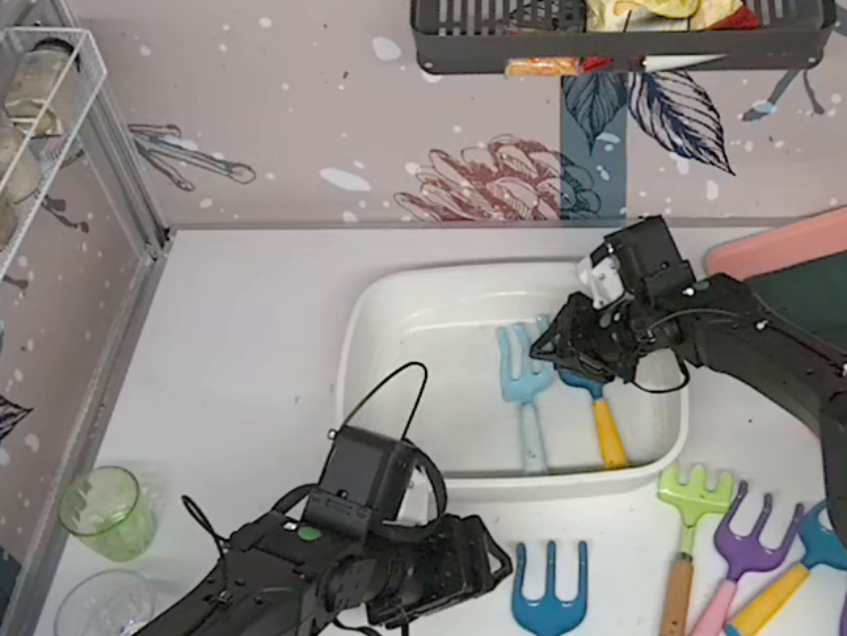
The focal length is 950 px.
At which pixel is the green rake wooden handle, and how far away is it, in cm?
(692, 498), 97.7 cm
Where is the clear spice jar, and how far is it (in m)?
(39, 87), 0.866 m
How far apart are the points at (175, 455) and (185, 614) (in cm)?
53.3
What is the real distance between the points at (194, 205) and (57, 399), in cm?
30.0
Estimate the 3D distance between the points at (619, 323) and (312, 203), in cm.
51.3
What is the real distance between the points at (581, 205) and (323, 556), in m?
0.724
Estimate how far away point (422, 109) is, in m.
1.159
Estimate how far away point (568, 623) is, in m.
0.891
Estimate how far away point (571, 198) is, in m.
1.258
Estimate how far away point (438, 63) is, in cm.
93.6
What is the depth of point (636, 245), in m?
0.899
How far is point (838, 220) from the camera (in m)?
1.237
